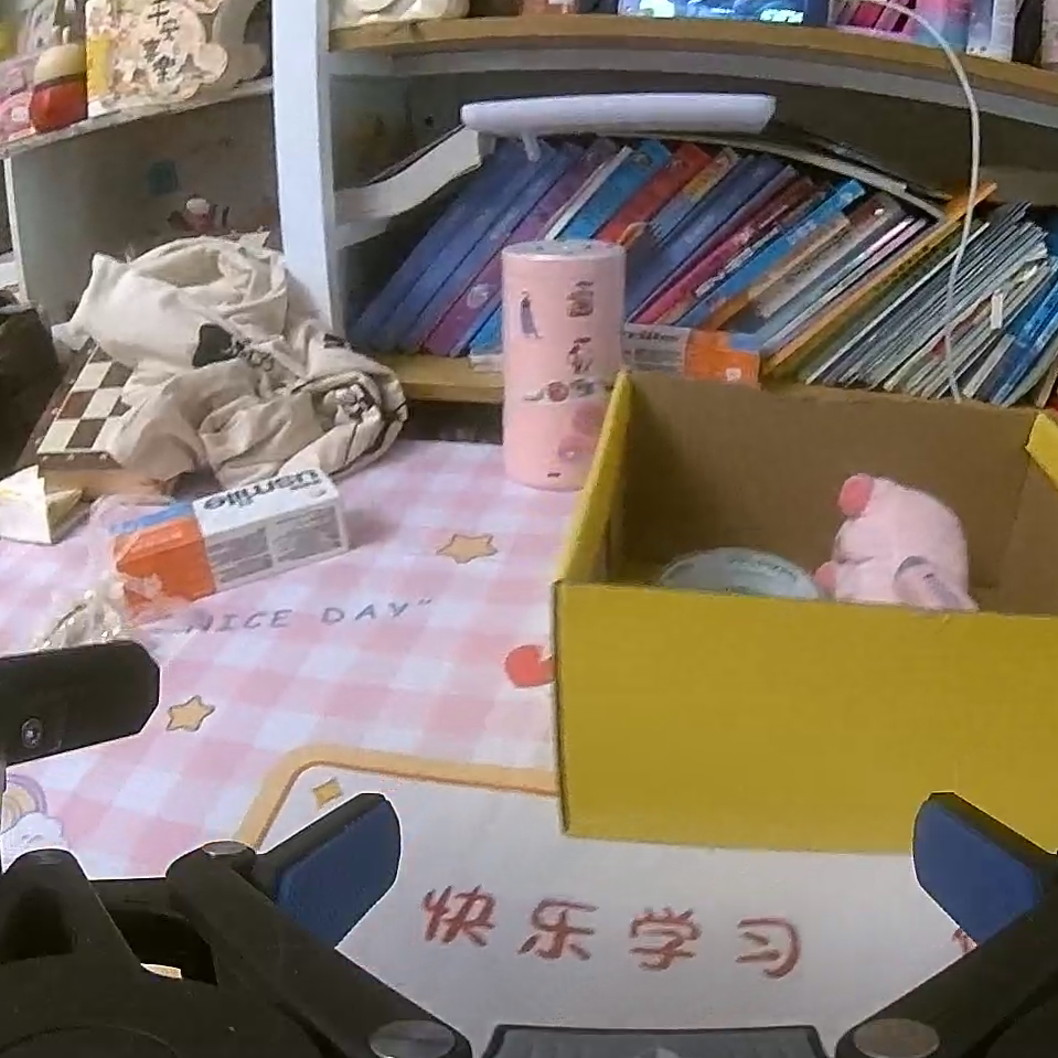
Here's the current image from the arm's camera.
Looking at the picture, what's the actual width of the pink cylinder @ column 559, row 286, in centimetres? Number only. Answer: 7.9
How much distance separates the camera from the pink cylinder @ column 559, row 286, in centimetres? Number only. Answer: 49.4
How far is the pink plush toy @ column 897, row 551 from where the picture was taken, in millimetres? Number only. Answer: 388
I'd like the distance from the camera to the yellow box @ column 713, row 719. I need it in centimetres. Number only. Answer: 27.8
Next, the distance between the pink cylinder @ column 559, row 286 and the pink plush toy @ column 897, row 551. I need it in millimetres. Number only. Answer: 272
